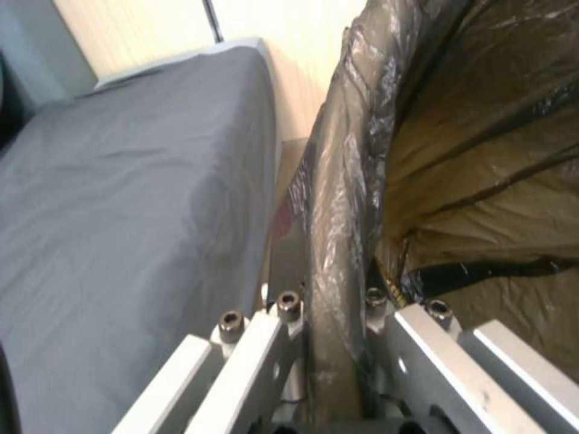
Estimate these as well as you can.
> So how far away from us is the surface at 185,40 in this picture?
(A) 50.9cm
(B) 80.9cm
B
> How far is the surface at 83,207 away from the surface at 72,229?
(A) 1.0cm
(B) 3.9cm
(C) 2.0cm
B
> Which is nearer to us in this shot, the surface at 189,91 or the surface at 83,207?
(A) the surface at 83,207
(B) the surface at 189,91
A
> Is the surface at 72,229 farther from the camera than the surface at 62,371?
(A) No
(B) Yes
B
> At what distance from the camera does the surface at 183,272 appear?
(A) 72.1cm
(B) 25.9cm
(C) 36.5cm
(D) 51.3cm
C
